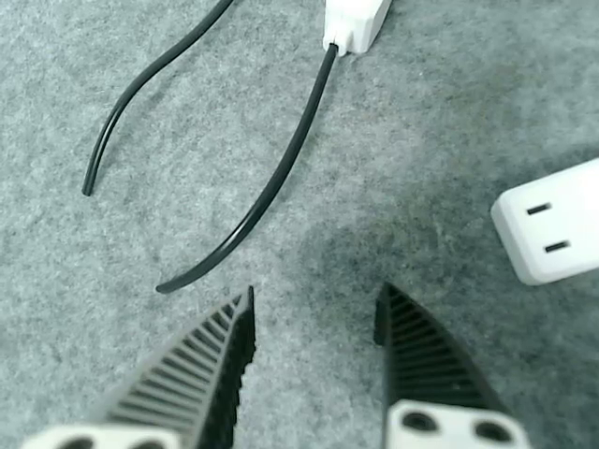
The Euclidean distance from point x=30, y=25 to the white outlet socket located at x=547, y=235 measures 0.27 meters.
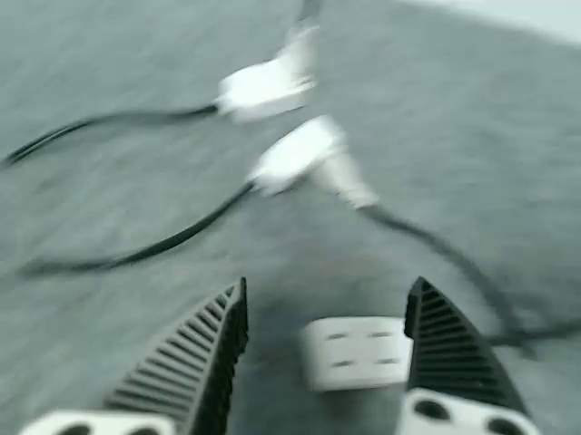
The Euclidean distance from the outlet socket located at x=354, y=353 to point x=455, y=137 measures 0.21 meters.
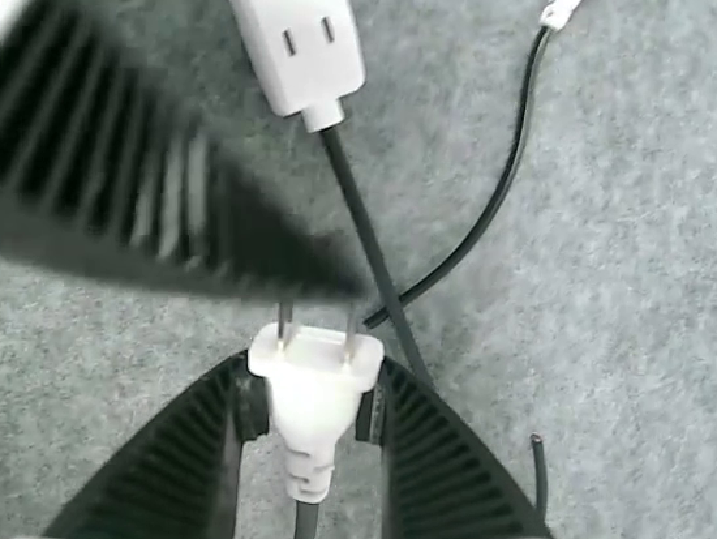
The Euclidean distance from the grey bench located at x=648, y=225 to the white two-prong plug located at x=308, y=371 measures 0.19 meters.
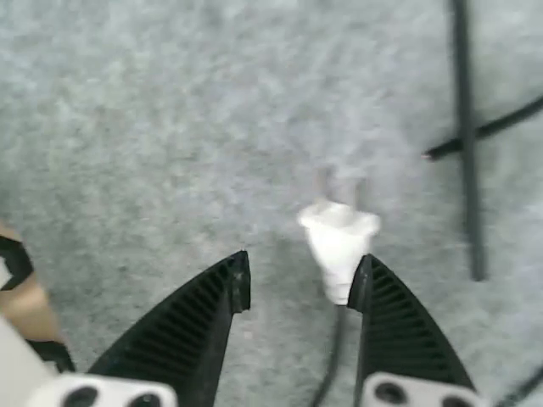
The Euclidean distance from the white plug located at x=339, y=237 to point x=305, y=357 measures 0.07 meters.
